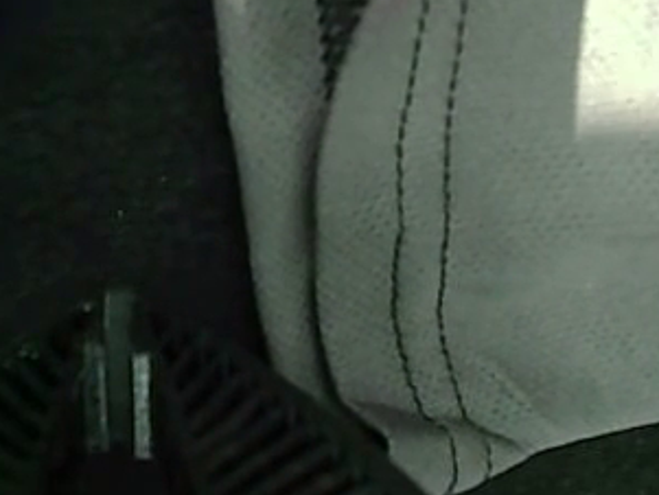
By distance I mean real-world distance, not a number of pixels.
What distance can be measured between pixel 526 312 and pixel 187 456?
6.0 centimetres

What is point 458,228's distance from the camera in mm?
129

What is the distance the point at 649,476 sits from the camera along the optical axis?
7.15 inches

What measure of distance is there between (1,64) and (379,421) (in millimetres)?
75

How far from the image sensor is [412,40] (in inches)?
4.56

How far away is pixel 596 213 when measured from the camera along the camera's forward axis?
132mm

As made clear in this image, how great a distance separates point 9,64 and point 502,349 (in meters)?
0.078

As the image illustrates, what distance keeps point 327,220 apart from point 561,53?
0.034 meters

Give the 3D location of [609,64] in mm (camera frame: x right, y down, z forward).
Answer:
(33, -22, 123)

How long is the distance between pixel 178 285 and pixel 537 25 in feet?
0.186

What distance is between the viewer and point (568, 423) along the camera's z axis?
15.9cm

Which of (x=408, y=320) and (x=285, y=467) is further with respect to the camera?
(x=408, y=320)

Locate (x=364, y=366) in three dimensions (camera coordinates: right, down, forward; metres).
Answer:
(0.005, 0.016, 0.141)

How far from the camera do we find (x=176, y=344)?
11.5 centimetres

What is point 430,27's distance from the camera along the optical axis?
116 mm

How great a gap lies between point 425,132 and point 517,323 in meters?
0.034

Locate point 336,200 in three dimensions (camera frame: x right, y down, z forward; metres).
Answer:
(0.001, -0.006, 0.123)

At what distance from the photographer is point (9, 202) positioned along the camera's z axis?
0.395 feet

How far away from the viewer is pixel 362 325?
0.447ft
